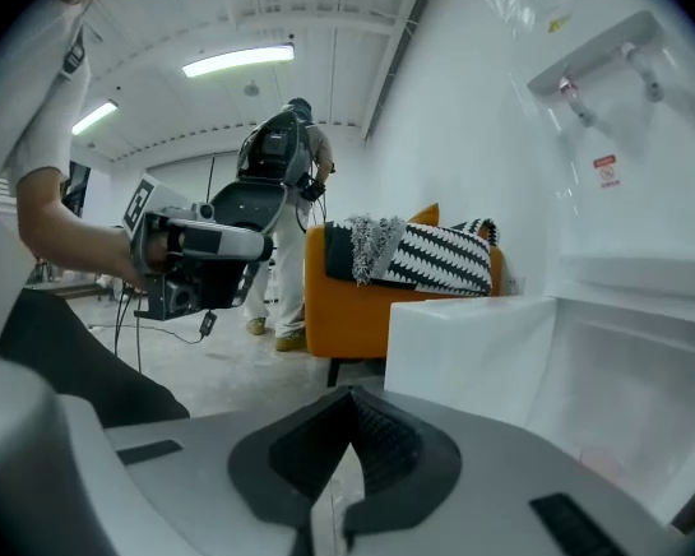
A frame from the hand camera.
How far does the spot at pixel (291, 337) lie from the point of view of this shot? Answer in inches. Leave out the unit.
37
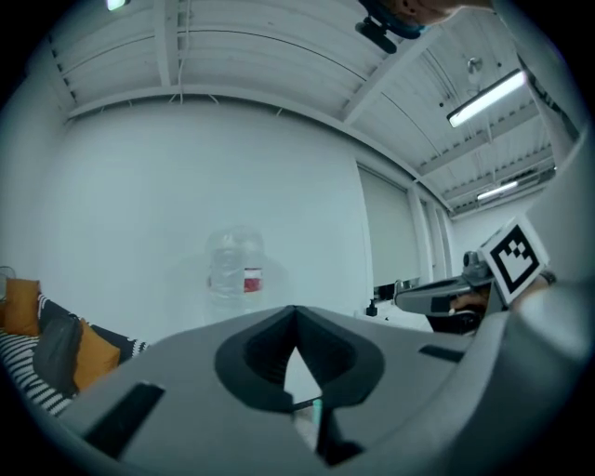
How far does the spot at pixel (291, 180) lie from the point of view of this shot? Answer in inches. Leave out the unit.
41
